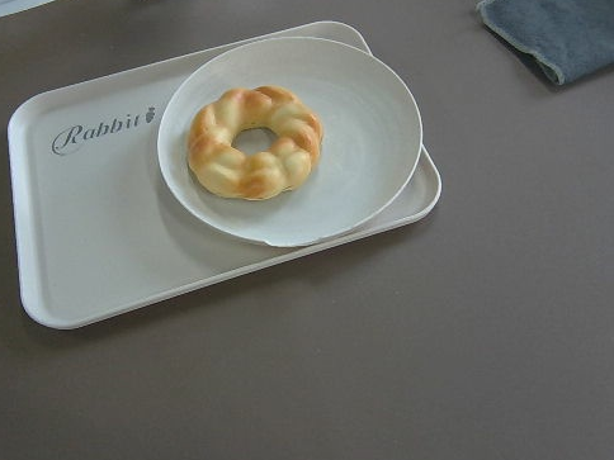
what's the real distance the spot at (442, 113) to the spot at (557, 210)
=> 12 centimeters
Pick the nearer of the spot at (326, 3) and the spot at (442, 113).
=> the spot at (442, 113)
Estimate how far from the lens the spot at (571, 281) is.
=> 40 centimeters
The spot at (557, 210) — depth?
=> 43 centimeters
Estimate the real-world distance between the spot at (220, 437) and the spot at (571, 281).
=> 25 centimeters
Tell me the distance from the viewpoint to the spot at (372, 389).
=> 37 centimeters
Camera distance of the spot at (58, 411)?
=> 37 centimeters
